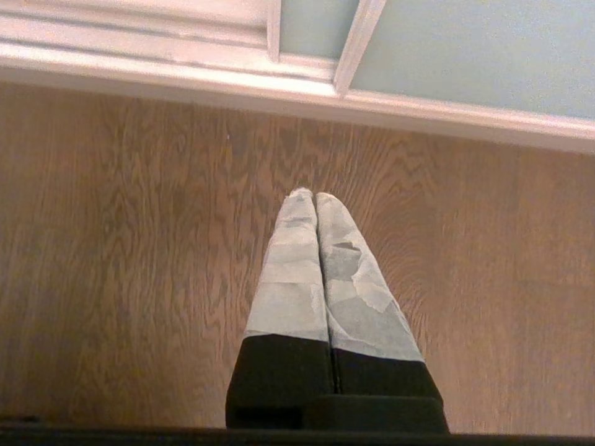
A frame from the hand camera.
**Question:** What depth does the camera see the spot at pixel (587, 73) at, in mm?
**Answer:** 512 millimetres

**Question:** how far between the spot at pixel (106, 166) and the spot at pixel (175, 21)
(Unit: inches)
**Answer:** 9.9 inches

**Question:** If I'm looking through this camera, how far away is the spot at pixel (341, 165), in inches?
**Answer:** 26.9 inches

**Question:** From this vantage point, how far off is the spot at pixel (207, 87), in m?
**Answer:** 0.615 metres

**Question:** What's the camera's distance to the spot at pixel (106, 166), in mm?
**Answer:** 629 millimetres

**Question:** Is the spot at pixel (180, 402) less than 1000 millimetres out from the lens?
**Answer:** yep

